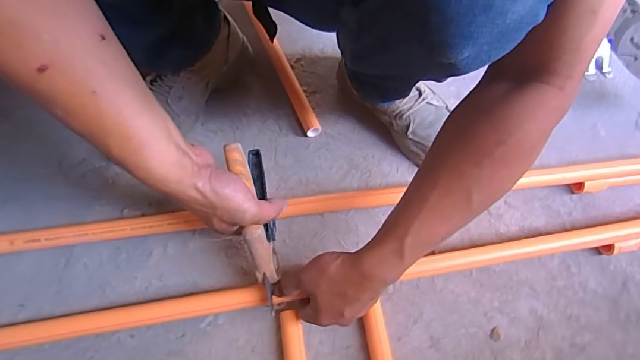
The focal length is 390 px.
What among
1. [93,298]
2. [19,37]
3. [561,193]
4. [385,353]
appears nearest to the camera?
[19,37]

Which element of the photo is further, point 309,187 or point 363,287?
point 309,187

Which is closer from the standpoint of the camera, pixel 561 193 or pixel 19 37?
pixel 19 37

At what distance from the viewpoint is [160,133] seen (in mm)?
349

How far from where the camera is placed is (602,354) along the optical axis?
1.529 feet

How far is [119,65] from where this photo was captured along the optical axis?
323 mm

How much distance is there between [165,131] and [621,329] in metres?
0.602

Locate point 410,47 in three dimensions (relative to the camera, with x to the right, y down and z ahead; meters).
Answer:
(0.058, -0.085, 0.241)

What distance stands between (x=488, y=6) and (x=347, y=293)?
293 millimetres

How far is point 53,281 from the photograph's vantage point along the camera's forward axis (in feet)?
1.747

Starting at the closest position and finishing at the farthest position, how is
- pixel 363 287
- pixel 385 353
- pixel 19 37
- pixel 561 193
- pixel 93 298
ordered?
pixel 19 37, pixel 363 287, pixel 385 353, pixel 93 298, pixel 561 193

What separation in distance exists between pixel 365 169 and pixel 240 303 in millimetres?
271

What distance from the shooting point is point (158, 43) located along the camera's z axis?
504 mm

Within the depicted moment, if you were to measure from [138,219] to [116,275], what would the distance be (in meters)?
0.079

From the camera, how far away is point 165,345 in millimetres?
489

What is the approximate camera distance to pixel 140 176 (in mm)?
350

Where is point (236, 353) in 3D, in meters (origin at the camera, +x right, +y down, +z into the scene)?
(-0.101, 0.214, 0.489)

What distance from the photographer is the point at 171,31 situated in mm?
510

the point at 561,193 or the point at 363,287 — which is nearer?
the point at 363,287

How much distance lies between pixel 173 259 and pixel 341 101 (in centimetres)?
36.3

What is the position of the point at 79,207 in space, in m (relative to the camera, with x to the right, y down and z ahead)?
(-0.335, 0.038, 0.576)

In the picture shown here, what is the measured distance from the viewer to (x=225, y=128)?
646 mm

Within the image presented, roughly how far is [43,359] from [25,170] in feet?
0.923
